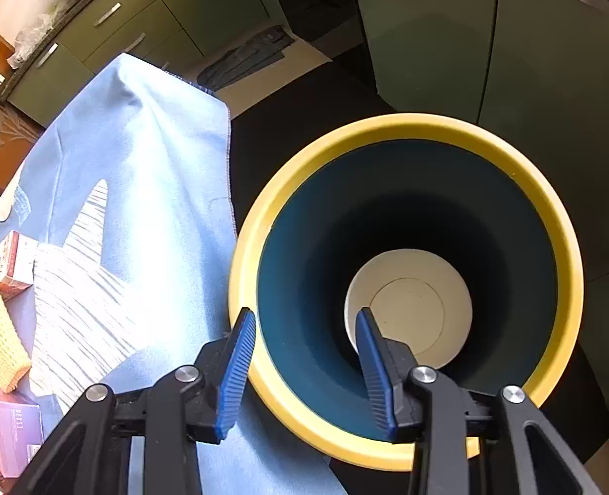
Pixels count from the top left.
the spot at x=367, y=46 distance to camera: 72.4cm
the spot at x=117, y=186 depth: 20.5cm
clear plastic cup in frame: no
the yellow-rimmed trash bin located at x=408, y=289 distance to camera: 29.4cm
